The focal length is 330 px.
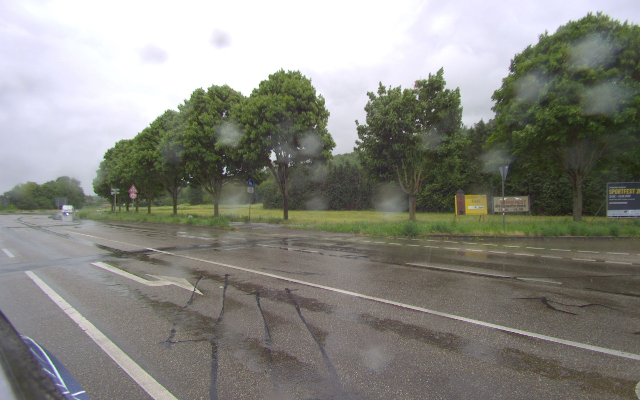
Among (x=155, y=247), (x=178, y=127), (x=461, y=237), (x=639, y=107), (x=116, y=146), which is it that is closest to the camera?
(x=155, y=247)

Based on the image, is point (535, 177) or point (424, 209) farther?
point (424, 209)

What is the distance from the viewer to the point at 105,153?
59.4 m

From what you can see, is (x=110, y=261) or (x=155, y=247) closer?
(x=110, y=261)

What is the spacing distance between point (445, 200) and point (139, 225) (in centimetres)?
3587

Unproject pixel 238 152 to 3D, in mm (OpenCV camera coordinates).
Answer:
(-5171, -3029, 22402)

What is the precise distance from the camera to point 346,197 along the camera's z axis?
58278mm

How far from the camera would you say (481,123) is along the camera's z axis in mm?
44842

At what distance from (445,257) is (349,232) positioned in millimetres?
4740

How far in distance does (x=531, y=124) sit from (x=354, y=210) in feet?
127

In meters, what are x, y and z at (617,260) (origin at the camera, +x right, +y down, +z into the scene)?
(7.60, 1.51, 8.36)

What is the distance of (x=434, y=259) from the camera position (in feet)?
50.0

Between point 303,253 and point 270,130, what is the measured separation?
1307 cm

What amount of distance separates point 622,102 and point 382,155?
1187cm

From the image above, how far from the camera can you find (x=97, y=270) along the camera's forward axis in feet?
24.7

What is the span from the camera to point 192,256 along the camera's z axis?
9.41m

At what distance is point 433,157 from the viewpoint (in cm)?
2144

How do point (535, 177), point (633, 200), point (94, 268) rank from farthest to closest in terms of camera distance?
1. point (535, 177)
2. point (633, 200)
3. point (94, 268)

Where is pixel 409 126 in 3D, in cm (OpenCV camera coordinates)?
(550, -409, 1940)

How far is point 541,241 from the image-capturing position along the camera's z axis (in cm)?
1391

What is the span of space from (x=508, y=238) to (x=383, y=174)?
9.26 meters

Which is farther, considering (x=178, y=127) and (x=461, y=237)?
(x=178, y=127)

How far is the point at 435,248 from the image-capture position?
15139 mm
